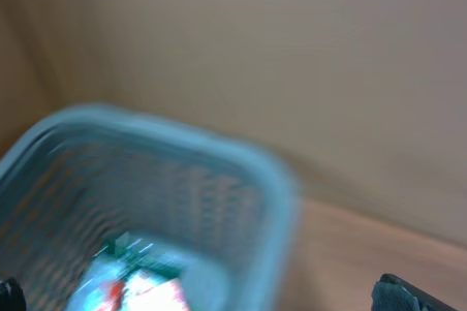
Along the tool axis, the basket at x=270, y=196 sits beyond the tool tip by 242 mm.
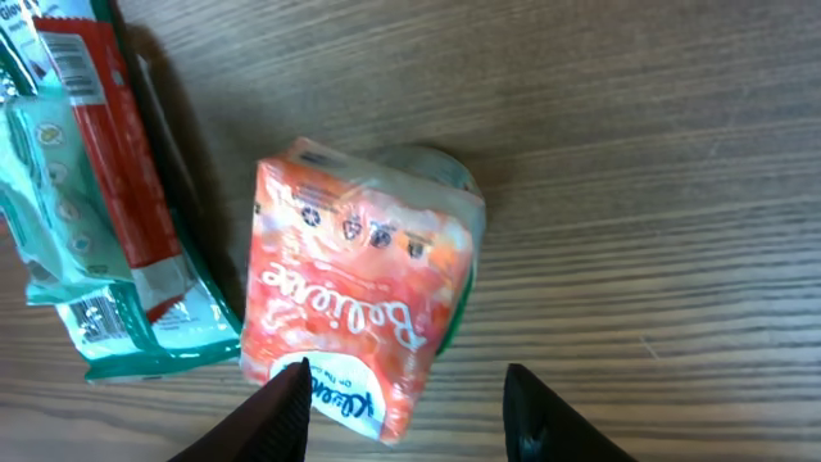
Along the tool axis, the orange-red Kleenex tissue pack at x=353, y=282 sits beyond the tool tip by 14 mm.
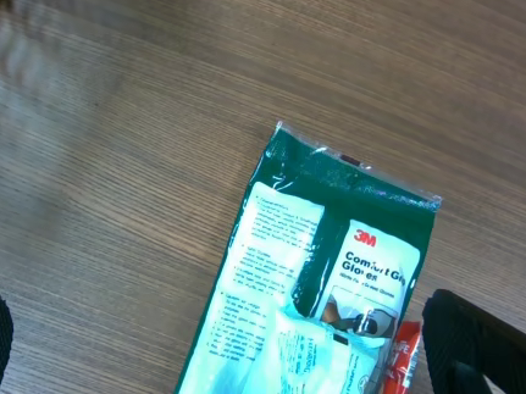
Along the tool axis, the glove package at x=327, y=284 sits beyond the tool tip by 136 mm.
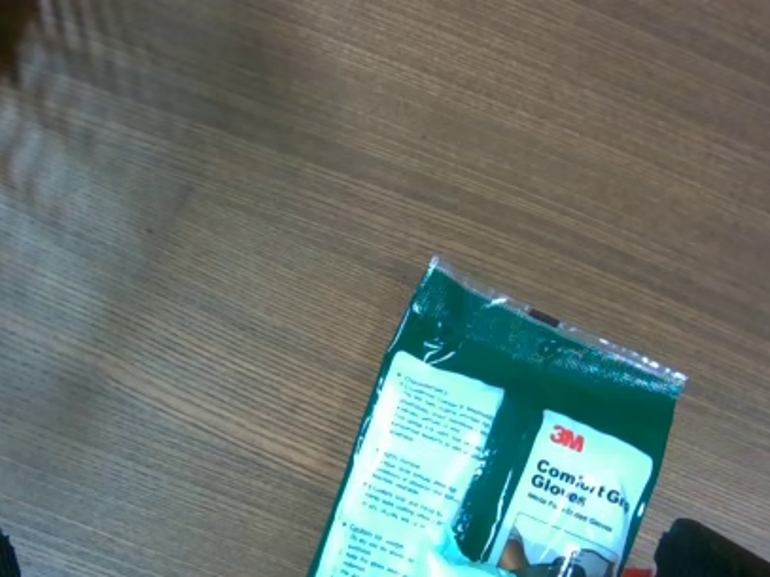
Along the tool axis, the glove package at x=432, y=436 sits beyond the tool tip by 149 mm.
